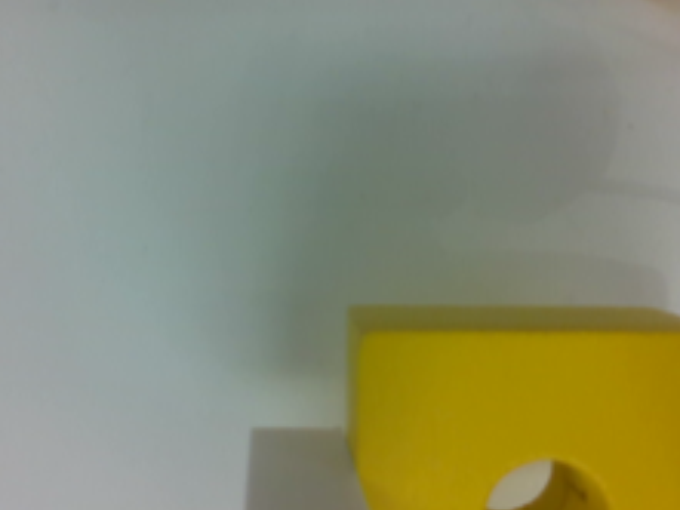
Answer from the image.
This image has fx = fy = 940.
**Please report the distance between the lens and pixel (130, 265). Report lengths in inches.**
6.6

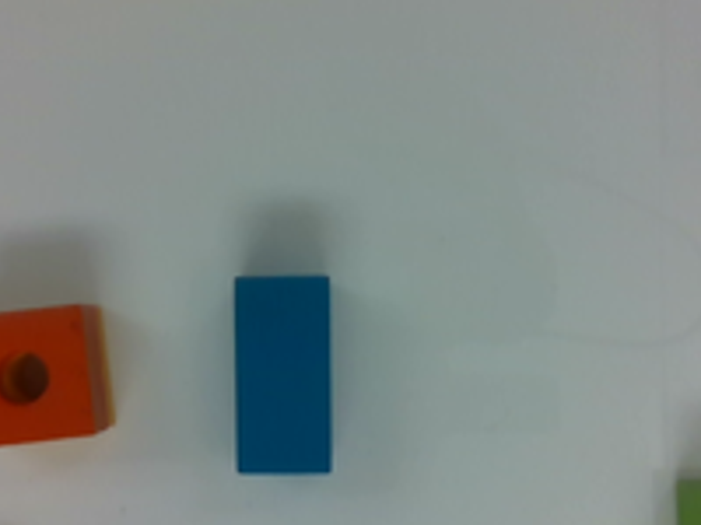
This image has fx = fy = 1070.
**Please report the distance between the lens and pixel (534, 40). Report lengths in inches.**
13.9

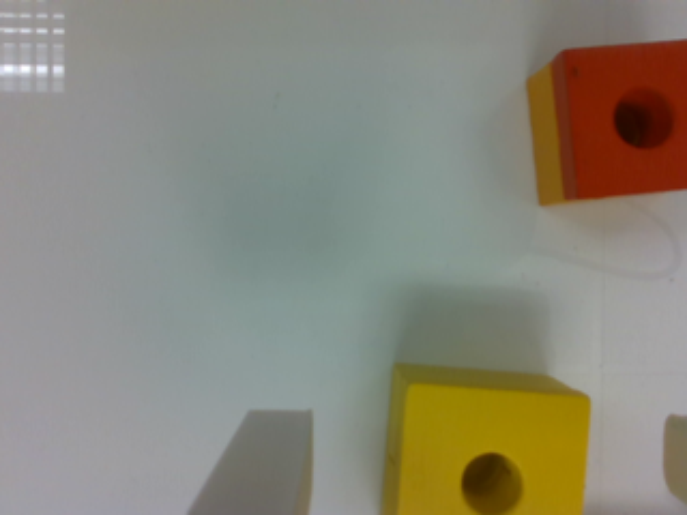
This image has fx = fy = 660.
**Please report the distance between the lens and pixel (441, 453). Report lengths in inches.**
6.9

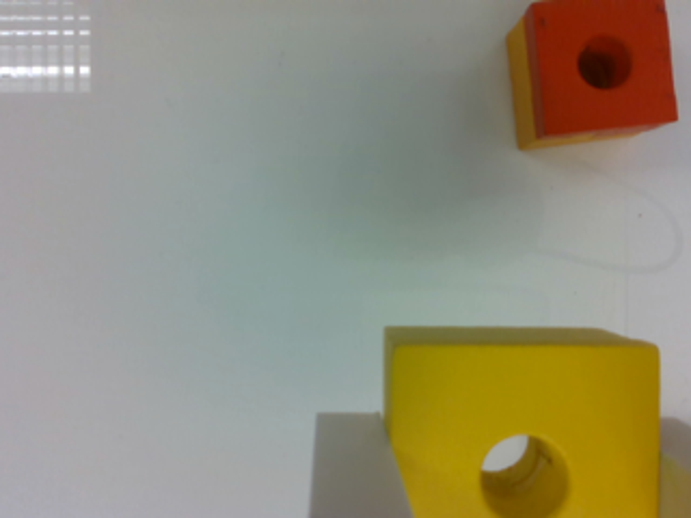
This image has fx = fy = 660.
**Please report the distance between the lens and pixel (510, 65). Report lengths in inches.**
8.8

